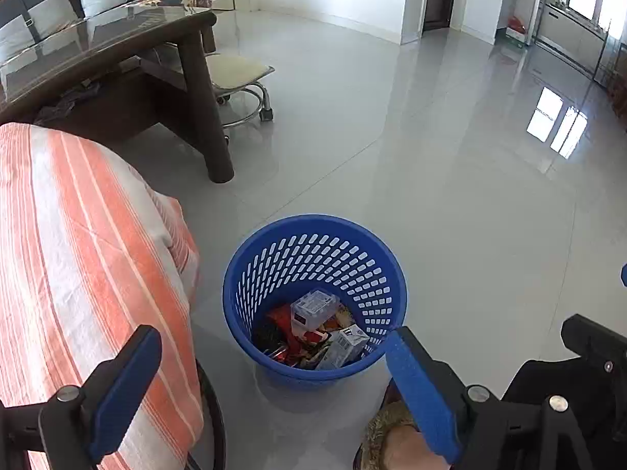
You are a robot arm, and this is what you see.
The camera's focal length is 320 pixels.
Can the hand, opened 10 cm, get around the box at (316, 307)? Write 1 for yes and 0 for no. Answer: 1
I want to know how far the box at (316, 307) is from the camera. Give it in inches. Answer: 21.4
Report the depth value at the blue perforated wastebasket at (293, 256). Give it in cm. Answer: 53.3
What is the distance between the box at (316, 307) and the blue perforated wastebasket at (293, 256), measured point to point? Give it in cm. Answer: 10.1
